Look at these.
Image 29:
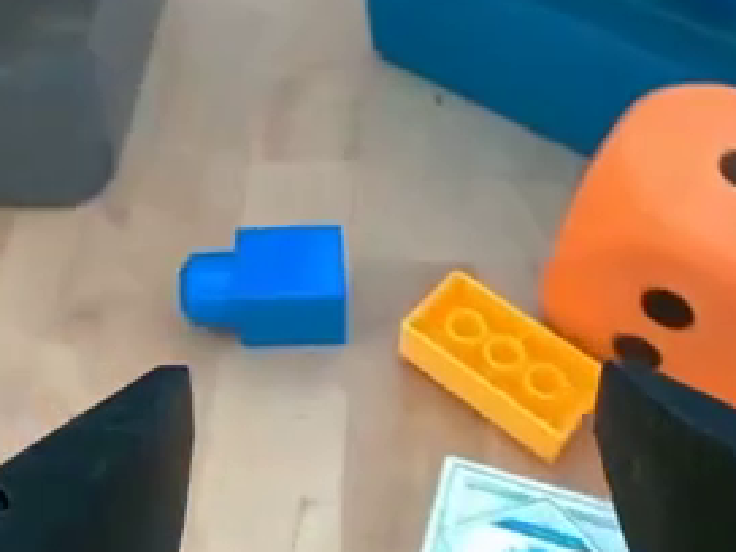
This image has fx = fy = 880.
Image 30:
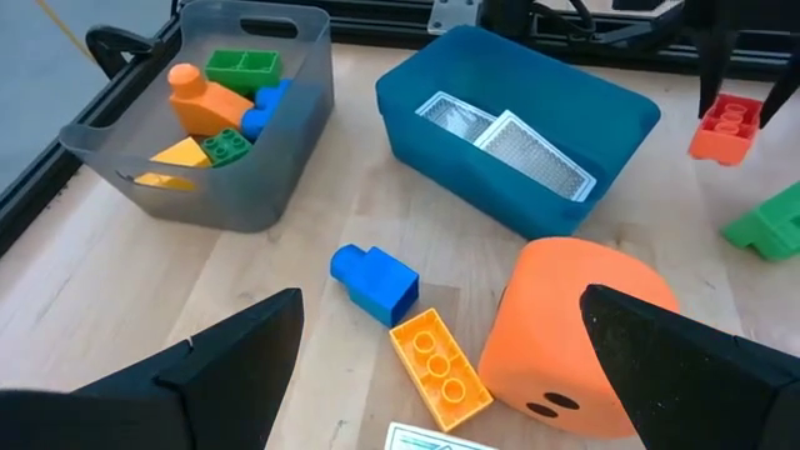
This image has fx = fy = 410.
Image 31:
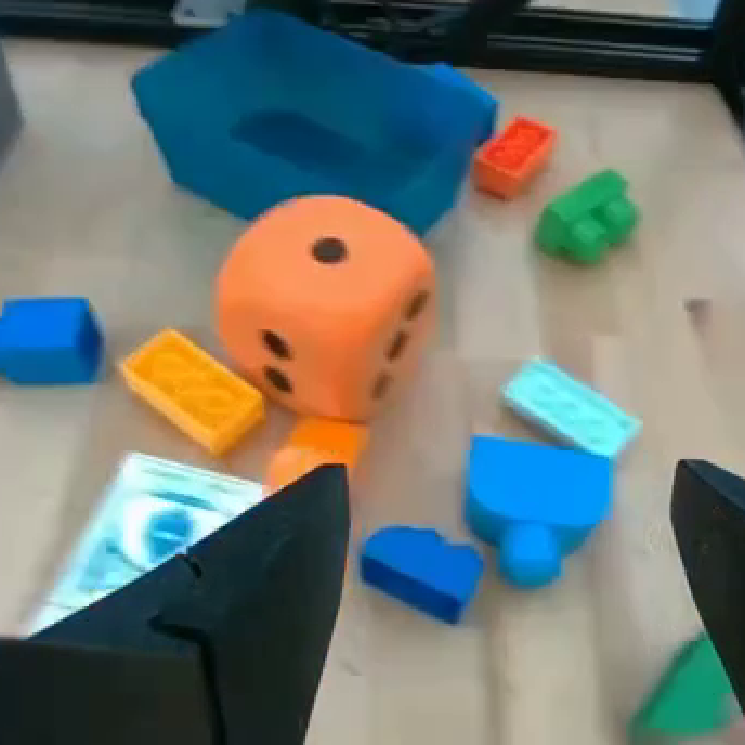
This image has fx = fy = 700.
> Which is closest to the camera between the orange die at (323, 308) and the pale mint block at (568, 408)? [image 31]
the orange die
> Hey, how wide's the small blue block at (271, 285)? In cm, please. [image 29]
5.9 cm
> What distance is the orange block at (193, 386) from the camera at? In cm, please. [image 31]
33.4 cm
